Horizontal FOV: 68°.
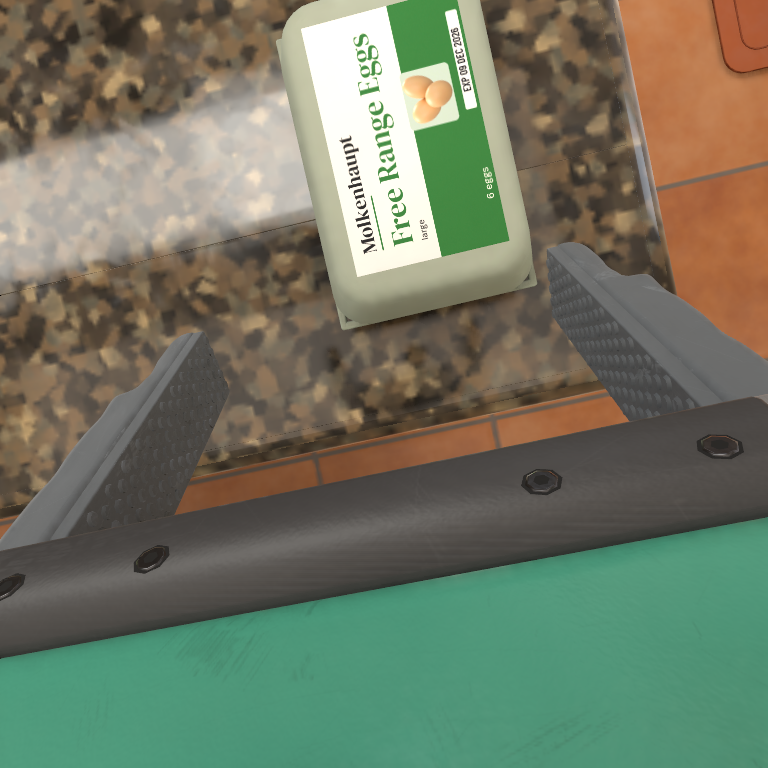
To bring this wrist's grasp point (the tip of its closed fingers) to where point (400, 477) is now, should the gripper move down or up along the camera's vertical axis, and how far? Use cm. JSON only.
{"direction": "down", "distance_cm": 3.2}

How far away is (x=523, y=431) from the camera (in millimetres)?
1238

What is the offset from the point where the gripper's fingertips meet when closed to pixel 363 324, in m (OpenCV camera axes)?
(-0.009, -0.012, 0.118)

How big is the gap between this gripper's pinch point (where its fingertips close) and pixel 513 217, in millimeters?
112

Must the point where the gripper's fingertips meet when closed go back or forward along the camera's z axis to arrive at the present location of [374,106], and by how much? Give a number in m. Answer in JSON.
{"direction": "forward", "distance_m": 0.076}

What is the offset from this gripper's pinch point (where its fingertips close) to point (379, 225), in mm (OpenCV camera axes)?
(0, -54, 78)

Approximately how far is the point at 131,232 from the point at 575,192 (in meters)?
0.26

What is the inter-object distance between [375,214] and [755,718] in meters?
0.25

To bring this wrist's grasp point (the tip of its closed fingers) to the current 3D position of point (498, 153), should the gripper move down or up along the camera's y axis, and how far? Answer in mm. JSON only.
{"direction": "up", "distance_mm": 86}

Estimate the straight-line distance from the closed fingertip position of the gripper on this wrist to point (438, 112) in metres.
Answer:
0.13

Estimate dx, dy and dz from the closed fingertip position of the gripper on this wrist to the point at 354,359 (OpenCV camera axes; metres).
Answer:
(-0.016, 0.005, 0.153)

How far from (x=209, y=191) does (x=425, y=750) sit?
343 mm

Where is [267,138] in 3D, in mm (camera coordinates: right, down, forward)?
(-68, -144, 334)

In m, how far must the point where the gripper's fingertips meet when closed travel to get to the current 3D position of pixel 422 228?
0.10

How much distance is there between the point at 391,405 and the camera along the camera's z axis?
0.34 meters

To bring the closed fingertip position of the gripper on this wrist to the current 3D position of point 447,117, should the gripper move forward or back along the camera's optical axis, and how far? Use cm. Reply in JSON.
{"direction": "forward", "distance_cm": 7.4}

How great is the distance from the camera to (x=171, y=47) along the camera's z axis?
33.4 centimetres

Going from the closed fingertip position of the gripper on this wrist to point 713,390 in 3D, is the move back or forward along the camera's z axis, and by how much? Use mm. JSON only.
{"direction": "back", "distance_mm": 92}

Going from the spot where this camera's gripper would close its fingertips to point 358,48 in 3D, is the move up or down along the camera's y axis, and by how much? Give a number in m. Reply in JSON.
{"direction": "up", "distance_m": 0.134}

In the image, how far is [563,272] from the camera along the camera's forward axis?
0.521 feet
